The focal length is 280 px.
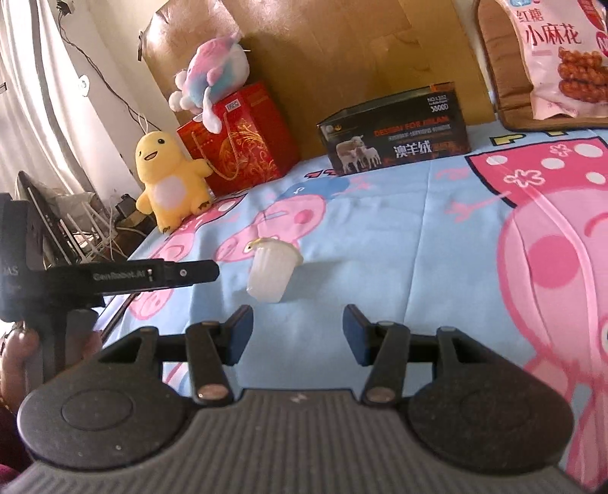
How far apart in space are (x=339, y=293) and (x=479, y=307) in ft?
0.339

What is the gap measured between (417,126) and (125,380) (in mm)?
365

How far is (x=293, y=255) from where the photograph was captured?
242 millimetres

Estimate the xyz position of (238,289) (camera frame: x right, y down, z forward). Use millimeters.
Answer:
(-58, 46, 280)

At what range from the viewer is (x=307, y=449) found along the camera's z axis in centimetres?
4.1

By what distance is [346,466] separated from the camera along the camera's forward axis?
37 millimetres

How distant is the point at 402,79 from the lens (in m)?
0.426

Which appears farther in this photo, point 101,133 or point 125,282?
point 101,133

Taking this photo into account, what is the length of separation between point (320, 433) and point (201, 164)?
61.6 cm

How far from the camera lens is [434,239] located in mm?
205

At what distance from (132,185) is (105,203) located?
33.6cm

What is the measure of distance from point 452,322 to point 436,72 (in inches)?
17.83

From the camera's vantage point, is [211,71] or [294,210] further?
[211,71]

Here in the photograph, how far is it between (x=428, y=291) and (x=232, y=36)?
0.581 metres

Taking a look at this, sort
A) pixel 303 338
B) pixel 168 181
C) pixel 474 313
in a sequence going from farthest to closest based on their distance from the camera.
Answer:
1. pixel 168 181
2. pixel 303 338
3. pixel 474 313

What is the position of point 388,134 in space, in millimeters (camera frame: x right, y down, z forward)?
(119, -141, 334)

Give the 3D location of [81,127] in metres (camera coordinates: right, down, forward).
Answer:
(-0.759, -0.413, 0.727)

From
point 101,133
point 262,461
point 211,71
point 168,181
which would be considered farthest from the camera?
point 101,133

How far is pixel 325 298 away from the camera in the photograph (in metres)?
0.214

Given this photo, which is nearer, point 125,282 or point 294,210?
point 125,282

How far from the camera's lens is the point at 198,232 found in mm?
455

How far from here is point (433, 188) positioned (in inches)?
10.40

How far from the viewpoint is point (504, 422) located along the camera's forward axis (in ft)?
0.124
